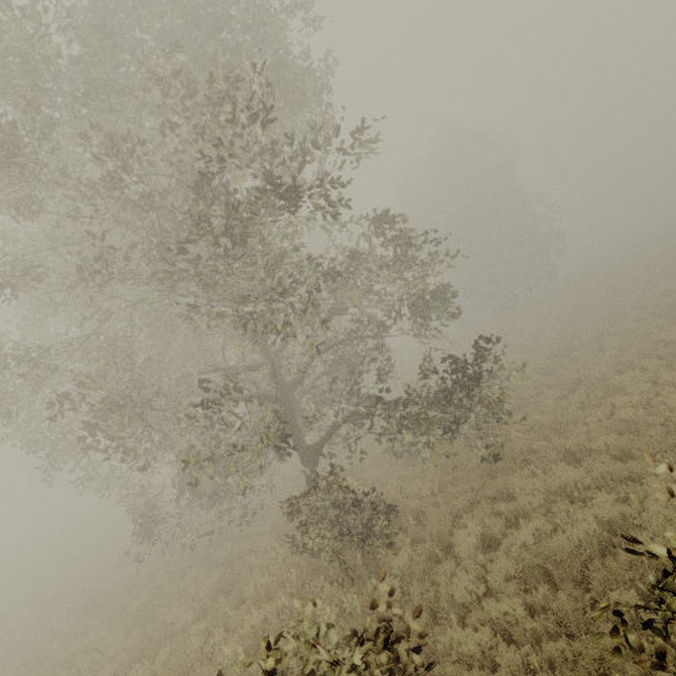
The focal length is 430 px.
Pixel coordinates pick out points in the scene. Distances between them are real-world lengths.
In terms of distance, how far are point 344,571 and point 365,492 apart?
1.68 metres

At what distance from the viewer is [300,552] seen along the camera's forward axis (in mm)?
10685

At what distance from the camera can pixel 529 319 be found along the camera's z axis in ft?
103

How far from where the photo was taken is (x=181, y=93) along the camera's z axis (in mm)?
7784

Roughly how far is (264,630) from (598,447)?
8.53m

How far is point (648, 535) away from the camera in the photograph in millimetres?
7440

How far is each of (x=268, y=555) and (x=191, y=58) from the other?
13604 mm

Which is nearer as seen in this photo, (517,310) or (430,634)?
(430,634)

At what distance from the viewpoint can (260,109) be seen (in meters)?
6.53

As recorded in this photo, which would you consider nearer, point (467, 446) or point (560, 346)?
point (467, 446)

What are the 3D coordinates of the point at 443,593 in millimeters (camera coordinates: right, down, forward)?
(1818, 4429, 8064)

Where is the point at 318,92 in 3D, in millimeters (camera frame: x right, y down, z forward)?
(-612, -7492, 12521)

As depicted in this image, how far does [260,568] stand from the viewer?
12896 millimetres

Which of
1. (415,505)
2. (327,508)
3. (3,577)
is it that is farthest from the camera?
(3,577)

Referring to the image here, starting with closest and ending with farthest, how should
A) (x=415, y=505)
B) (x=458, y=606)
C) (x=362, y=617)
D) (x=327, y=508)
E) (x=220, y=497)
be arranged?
(x=458, y=606), (x=362, y=617), (x=327, y=508), (x=415, y=505), (x=220, y=497)

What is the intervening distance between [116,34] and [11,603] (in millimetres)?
27374

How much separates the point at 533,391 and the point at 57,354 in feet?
52.7

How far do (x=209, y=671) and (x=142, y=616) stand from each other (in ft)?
17.0

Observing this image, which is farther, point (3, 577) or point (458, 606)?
point (3, 577)

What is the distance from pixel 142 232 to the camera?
330 inches

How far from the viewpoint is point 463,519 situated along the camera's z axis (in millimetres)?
10426
